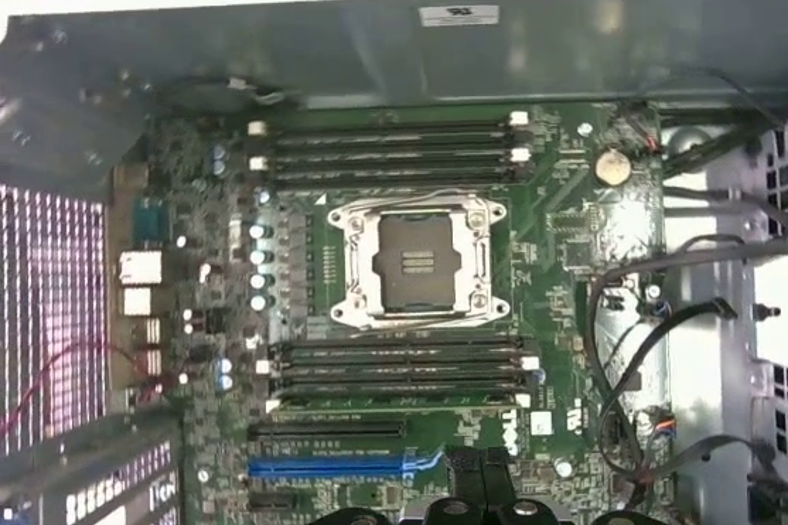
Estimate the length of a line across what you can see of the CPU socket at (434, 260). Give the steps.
Physical size ≈ 8.3 cm
Opposite edges: (345, 263), (490, 259)
Apparent size = √((490 - 345)² + (263 - 259)²) = 145 px
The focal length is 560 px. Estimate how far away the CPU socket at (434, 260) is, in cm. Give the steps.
Distance = focal length · physical size / apparent size = 560 · 8.3 / 145 = 32.1 cm
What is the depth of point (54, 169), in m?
0.246
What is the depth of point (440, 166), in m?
0.323
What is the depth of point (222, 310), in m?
0.326
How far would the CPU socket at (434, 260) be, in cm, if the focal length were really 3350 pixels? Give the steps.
Distance = focal length · physical size / apparent size = 3350 · 8.3 / 145 = 191.8 cm
